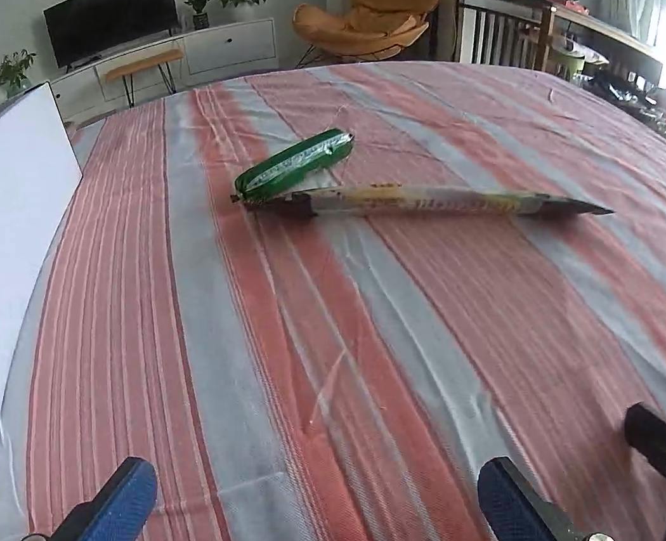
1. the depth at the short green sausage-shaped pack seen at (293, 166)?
245 mm
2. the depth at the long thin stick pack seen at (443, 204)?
233 mm
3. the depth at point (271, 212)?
237 mm
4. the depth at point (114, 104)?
2185 mm
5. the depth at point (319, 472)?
122 mm
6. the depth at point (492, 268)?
198 mm
